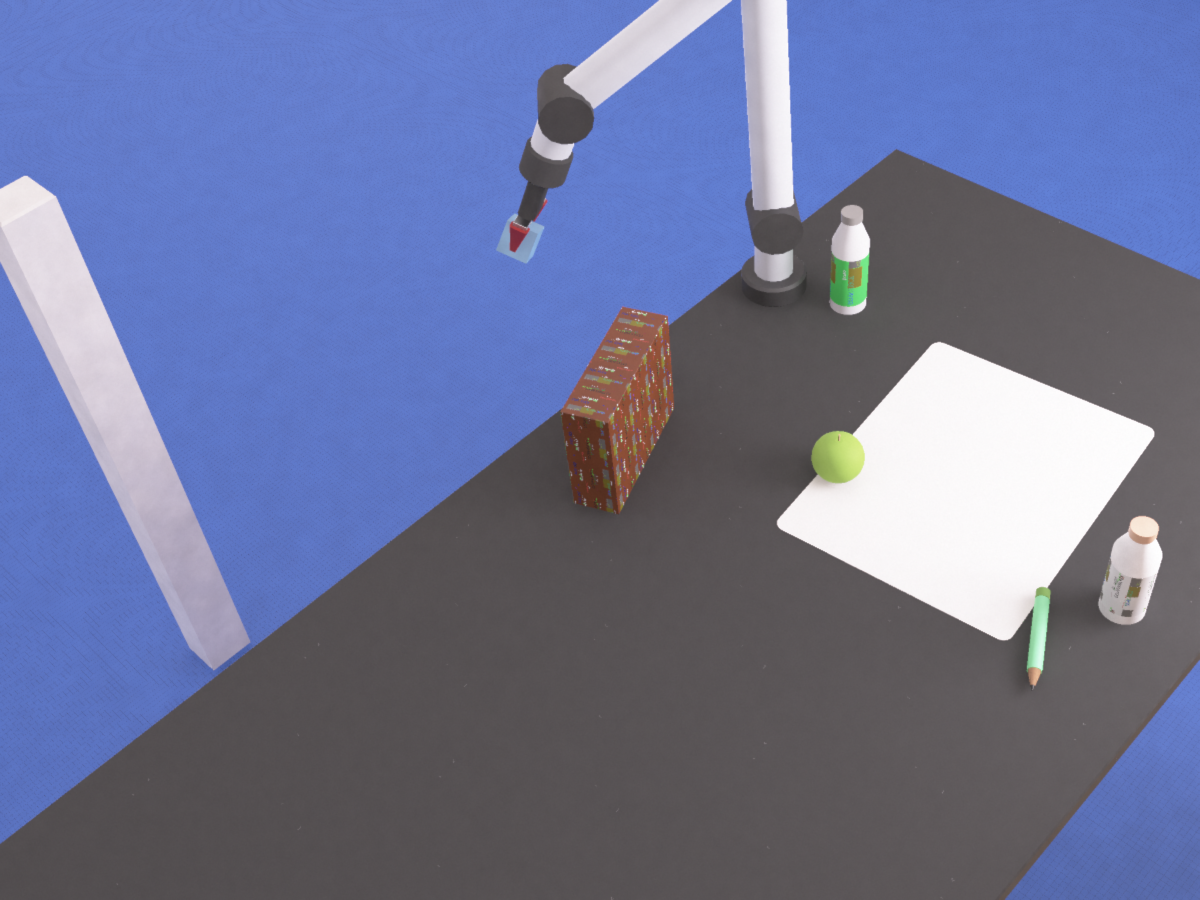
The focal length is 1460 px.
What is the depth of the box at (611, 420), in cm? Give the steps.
Real size ≈ 25.9 cm
Edge pixels: (573, 494), (665, 316)
Size in pixels = √((665 - 573)² + (494 - 316)²) = 200 px
Depth = focal length × real size / size in pixels = 1460 × 25.9 / 200 = 189.1 cm
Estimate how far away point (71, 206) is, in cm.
406.8
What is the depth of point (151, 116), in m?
4.354
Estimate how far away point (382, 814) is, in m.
1.613
